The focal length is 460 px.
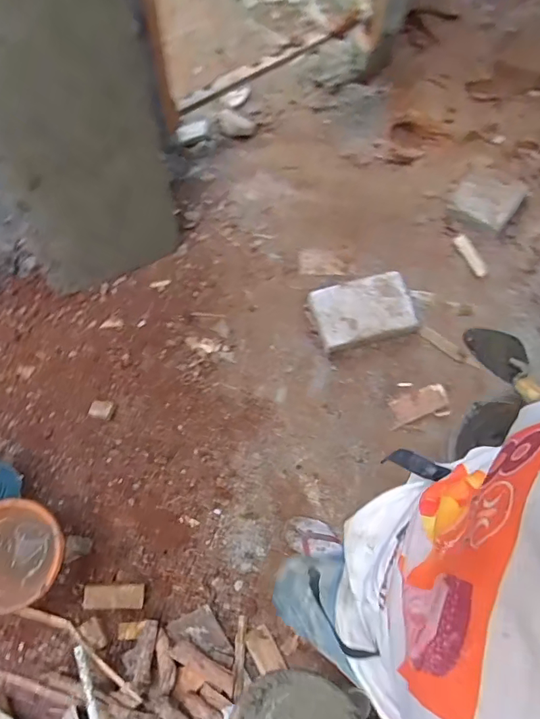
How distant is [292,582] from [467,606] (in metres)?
0.565

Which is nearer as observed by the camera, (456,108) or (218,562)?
(218,562)

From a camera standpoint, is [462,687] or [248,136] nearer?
[462,687]

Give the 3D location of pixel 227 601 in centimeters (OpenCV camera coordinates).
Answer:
(-12.0, 67.6, 119.0)

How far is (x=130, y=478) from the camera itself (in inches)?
51.53

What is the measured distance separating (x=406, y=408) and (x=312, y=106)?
134.1 centimetres

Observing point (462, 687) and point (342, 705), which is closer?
point (462, 687)

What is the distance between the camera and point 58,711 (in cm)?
106.7

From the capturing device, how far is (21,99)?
1197mm

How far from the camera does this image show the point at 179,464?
1.335m

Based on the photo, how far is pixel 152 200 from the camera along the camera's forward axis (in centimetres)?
161.4

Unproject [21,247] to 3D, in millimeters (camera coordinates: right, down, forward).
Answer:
(-920, -400, 1730)

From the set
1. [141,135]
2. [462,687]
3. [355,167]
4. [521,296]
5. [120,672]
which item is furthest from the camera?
[355,167]

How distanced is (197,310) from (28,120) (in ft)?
2.190

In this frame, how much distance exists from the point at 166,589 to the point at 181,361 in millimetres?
687

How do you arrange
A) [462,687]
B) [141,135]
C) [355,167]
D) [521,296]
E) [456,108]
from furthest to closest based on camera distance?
[456,108] → [355,167] → [521,296] → [141,135] → [462,687]

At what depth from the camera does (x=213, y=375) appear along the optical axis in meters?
1.463

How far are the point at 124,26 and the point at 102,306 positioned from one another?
0.751 meters

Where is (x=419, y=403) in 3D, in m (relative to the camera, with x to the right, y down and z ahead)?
(0.481, 0.154, 1.498)

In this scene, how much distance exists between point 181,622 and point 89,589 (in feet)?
0.860

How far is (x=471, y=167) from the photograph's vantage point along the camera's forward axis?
6.267ft

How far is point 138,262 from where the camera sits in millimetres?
1603

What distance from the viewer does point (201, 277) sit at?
1.639 m
